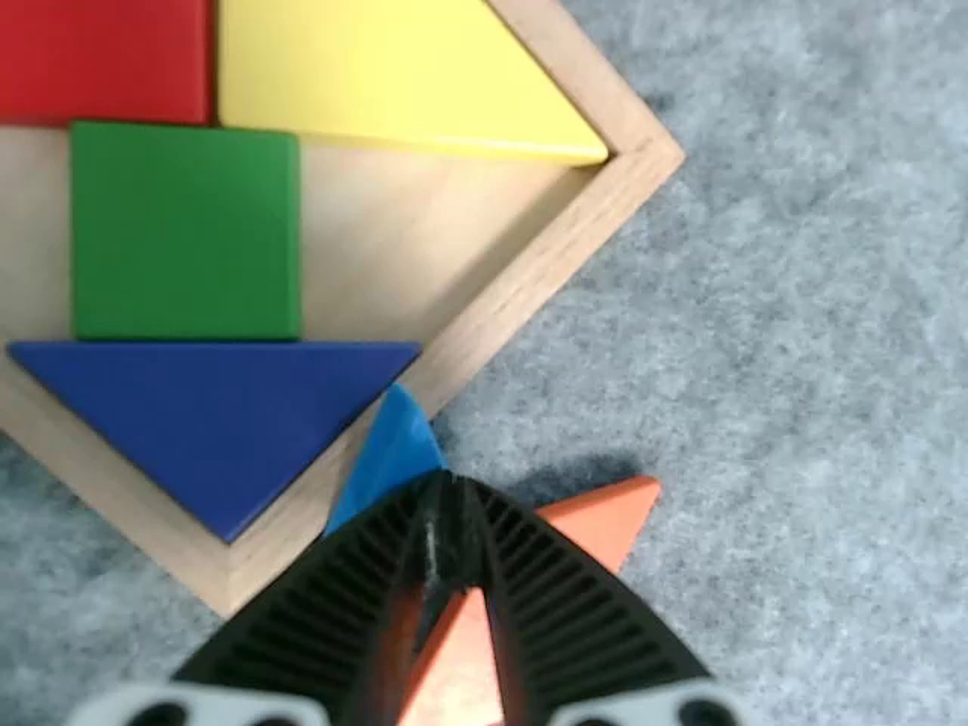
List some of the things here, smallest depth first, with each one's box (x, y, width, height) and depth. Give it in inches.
- red block: [0, 0, 210, 126], 4.3 in
- green square block: [71, 123, 230, 216], 4.5 in
- yellow block: [219, 0, 389, 165], 4.8 in
- orange block: [399, 476, 260, 250], 4.9 in
- wooden puzzle tray: [0, 0, 682, 614], 5.1 in

